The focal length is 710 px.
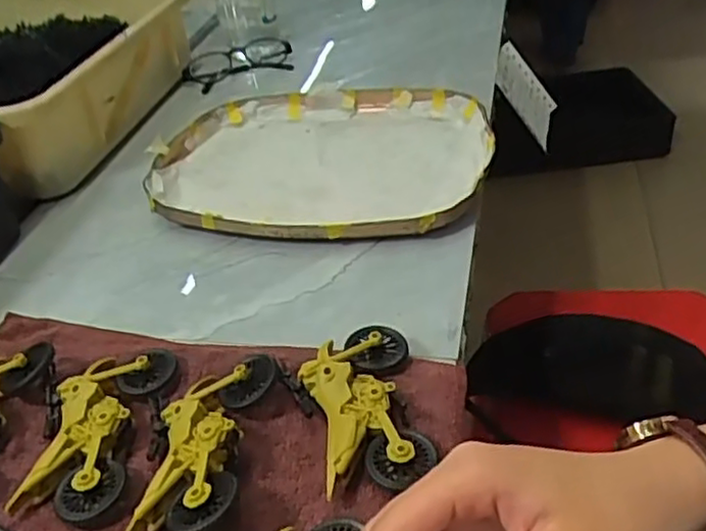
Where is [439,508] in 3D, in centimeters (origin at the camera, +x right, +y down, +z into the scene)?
(3.0, 8.5, 24.8)

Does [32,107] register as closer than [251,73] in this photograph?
Yes

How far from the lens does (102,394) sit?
0.416m

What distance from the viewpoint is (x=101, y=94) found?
0.659 meters

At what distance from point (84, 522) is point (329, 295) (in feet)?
0.712

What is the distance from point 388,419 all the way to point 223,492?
0.093m

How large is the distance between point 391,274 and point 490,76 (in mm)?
583

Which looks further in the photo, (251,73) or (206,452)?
(251,73)

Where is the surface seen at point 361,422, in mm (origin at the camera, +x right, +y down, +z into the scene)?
(5, 83, 376)

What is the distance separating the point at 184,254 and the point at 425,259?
193 mm

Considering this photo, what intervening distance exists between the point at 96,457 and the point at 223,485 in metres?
0.081

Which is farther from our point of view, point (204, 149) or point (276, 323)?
point (204, 149)

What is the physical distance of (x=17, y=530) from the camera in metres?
0.363

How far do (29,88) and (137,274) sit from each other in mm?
315

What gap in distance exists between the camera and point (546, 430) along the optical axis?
76.9cm

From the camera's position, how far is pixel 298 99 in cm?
70.1

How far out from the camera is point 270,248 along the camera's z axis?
1.805ft

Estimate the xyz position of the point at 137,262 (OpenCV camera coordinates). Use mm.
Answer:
(-170, -2, 556)

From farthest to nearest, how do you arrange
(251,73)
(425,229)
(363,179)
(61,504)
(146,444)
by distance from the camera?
(251,73) > (363,179) > (425,229) > (146,444) > (61,504)

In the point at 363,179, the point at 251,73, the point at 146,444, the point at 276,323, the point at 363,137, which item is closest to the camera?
the point at 146,444

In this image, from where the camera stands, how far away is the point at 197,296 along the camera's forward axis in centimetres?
50.6

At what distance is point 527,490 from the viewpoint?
248 millimetres

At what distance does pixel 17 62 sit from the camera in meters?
0.715
